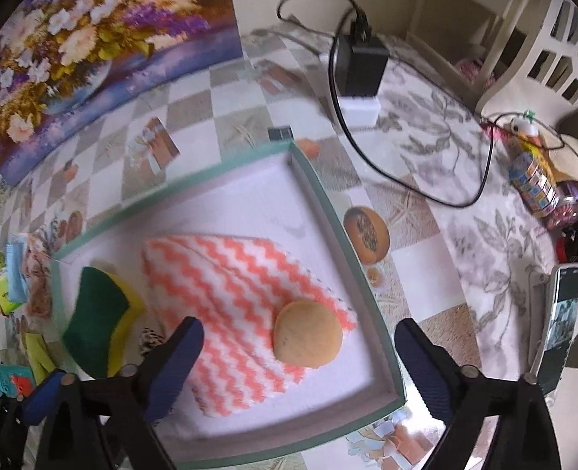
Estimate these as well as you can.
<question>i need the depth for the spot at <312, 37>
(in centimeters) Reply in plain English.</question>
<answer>31.0 centimetres.</answer>
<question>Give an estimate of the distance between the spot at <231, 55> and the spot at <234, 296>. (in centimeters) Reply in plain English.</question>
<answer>Straight line: 35.5 centimetres.</answer>
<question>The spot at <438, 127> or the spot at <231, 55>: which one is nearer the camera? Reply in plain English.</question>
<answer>The spot at <438, 127> is closer.</answer>
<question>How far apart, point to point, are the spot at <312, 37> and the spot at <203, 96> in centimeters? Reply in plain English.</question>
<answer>I get 21.1 centimetres.</answer>
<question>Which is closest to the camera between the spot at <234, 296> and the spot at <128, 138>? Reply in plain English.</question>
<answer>It's the spot at <234, 296>.</answer>
